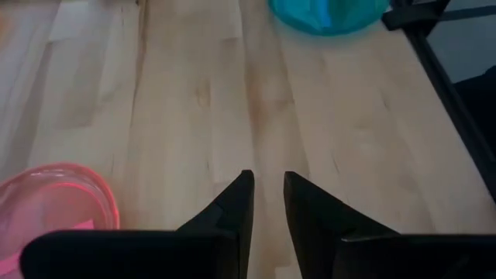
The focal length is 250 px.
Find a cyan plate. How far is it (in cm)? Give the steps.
Position in the image: (329, 15)
Edge pixels: (277, 18), (380, 18)
Size in pixels = 380 - 277 = 103 px
Physical size ≈ 13.2 cm
Distance = focal length * physical size / size in pixels = 250 * 13.2 / 103 = 32.0 cm
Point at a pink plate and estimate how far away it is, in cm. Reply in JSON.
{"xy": [54, 203], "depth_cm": 24.5}
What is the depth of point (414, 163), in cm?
23.6
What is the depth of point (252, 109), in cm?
27.8
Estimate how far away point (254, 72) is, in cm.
30.2
